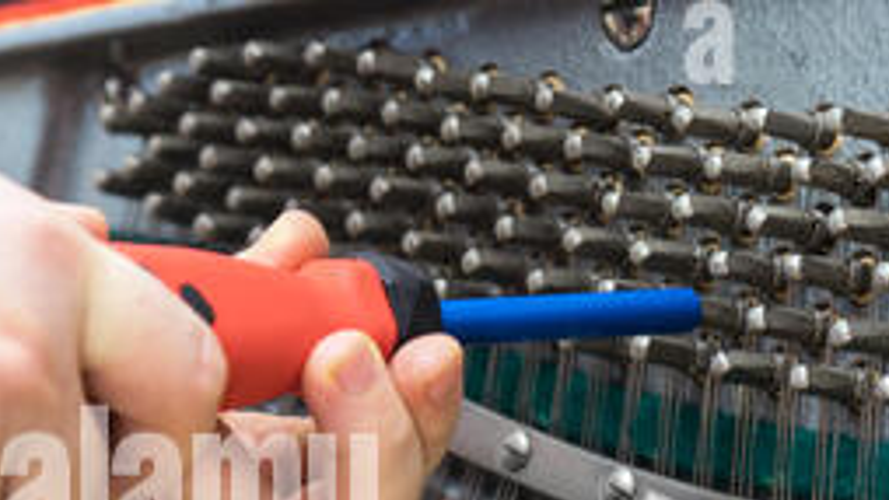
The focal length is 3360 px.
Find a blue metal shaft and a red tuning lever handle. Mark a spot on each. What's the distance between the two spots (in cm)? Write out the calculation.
Blue metal shaft: at (572, 316), depth ≈ 72.3 cm
Red tuning lever handle: at (271, 312), depth ≈ 66.7 cm
Gap across the image ≈ 6.6 cm
Depth gap = 72.3 − 66.7 = 5.6 cm
Total distance = √(gap across the image² + depth gap²) = √(6.6² + 5.6²) = 8.7 cm
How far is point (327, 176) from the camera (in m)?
0.876
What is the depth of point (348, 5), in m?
0.888
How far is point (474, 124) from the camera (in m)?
0.839
